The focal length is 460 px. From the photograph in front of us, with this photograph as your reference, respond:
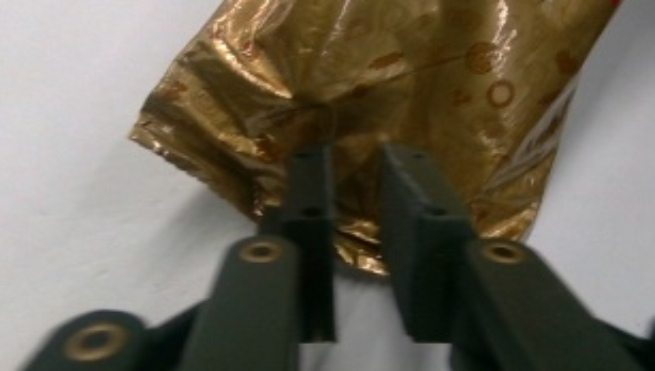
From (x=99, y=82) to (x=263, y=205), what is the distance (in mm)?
79

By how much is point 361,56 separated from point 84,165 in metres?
0.085

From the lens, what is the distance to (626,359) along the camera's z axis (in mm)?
52

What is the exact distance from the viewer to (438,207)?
78 millimetres

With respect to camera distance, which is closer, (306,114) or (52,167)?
(306,114)

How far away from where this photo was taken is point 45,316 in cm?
10.8

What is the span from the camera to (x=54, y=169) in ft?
0.422

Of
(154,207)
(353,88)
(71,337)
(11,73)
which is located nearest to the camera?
(71,337)

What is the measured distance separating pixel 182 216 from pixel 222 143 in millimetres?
35

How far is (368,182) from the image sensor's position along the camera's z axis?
0.103m

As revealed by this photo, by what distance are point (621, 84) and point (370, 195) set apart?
0.330 ft

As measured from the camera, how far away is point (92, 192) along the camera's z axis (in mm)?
125

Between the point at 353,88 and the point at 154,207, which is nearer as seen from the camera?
the point at 353,88

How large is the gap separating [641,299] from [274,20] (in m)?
0.109

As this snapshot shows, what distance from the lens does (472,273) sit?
0.069 meters

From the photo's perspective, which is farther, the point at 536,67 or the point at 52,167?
the point at 52,167

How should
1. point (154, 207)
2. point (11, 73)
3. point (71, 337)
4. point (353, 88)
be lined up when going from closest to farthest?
point (71, 337) < point (353, 88) < point (154, 207) < point (11, 73)

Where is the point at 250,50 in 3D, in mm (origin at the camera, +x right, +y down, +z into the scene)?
(-16, -28, 96)

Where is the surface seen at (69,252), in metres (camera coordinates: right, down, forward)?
(-0.066, 0.017, 0.116)

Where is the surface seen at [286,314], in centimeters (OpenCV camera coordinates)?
(-0.5, 1.7, 6.0)

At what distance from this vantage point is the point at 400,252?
8.6cm

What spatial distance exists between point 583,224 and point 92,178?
0.438ft

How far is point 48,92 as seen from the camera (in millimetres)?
143
